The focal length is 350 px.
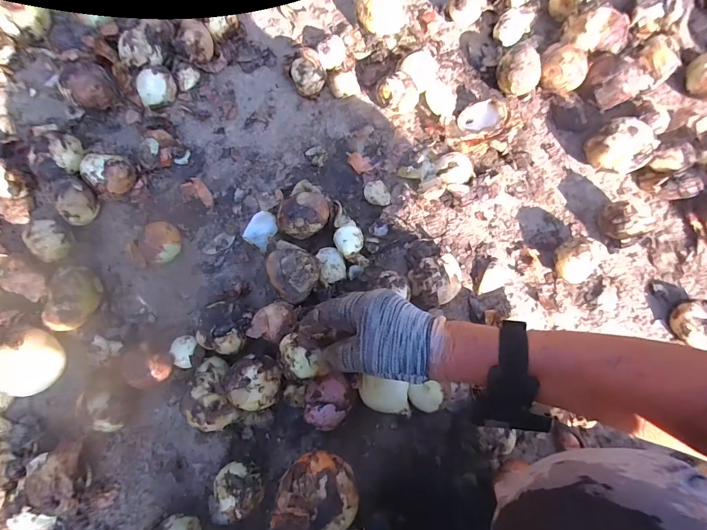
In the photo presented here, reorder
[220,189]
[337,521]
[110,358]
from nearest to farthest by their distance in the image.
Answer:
[337,521] < [110,358] < [220,189]

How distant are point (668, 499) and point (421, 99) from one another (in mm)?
524

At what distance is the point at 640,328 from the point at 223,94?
0.679 meters

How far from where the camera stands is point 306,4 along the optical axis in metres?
0.563

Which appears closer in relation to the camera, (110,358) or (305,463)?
(305,463)

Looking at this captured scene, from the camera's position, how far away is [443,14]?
563 mm

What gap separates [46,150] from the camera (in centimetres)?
45.5

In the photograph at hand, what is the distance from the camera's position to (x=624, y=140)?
47.2 cm

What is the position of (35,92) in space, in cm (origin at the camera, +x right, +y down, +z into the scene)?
(-46.9, -25.4, 52.3)

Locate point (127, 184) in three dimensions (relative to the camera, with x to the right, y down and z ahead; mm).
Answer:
(-302, -108, 475)

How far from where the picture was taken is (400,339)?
0.309 m

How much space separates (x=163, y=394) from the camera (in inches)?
17.61

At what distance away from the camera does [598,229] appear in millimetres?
500

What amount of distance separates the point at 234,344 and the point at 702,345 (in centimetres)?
59.2

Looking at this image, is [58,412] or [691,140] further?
[691,140]

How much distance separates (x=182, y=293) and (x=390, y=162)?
13.64 inches

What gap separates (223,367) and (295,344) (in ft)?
0.366

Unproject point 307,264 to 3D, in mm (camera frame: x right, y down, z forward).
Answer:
(-58, -1, 447)

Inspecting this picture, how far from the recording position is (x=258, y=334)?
42.0cm

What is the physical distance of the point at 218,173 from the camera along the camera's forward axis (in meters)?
0.512

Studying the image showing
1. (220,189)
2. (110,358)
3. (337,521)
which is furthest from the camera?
(220,189)

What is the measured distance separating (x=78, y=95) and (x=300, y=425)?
52.8cm
